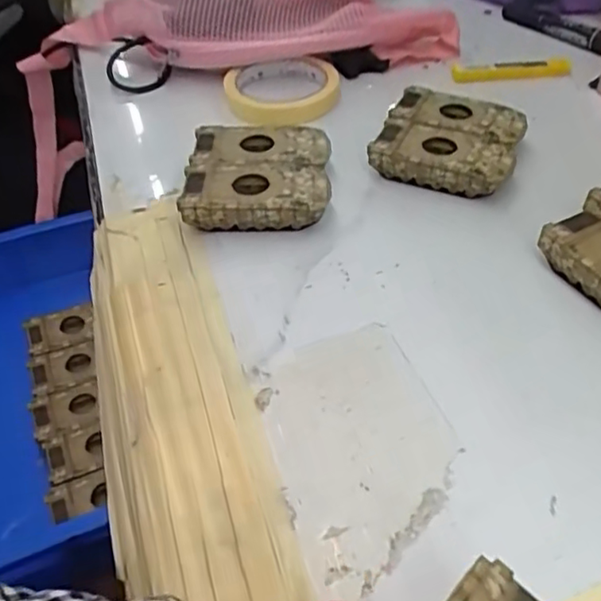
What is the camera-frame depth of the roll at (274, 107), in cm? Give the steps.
Edge pixels: (227, 102), (340, 85)
Actual size parallel to the image plane ≈ 9.7 cm
Apparent size = √((340 - 227)² + (102 - 85)²) = 114 px
Focal length ≈ 620 px
Distance = focal length × actual size / apparent size = 620 × 9.7 / 114 = 52.8 cm
